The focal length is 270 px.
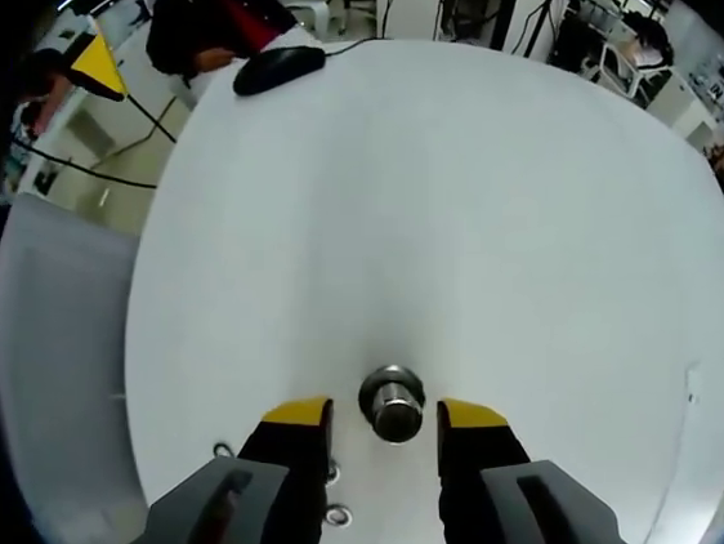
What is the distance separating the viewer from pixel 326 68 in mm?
244

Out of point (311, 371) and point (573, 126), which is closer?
point (311, 371)

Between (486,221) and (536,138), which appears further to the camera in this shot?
(536,138)

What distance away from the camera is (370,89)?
22.5 cm

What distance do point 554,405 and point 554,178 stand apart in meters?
0.182

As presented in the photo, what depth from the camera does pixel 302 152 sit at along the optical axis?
0.204 m

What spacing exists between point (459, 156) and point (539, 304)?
0.415 ft

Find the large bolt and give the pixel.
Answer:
(392,405)

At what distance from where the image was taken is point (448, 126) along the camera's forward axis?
0.668ft

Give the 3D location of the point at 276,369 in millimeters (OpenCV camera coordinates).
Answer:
(-53, 59, 156)

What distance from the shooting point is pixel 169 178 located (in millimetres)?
215

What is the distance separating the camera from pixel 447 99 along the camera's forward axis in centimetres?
21.5

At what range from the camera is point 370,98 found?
0.220 m

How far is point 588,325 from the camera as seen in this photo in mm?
146

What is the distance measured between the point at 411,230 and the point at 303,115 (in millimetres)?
152

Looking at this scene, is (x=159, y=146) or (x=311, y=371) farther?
(x=159, y=146)

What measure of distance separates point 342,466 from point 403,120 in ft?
0.858

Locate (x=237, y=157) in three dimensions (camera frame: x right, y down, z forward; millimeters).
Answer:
(-110, -102, 210)
